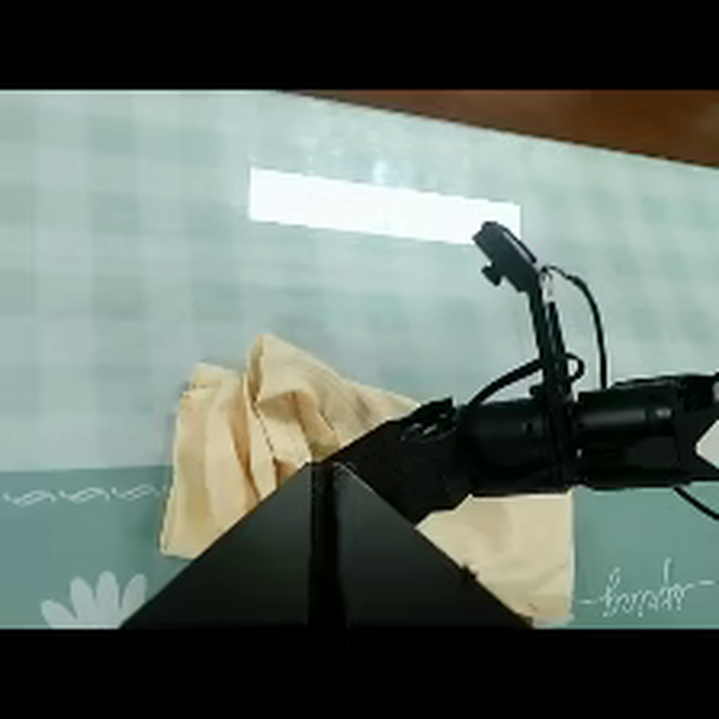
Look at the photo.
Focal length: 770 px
- Distance of point [123, 402] from the lens in inches?
- 21.9 inches
- Now find how far point [123, 402] is from point [287, 447]. (Unit: inches)
- 5.0 inches
- depth from camera for point [162, 274]
(Unit: inches)
- 24.1 inches
- What is the depth value of point [287, 393] in inches?
- 23.4 inches
- What distance separates point [377, 251] from point [287, 393] in inches?
- 7.4 inches
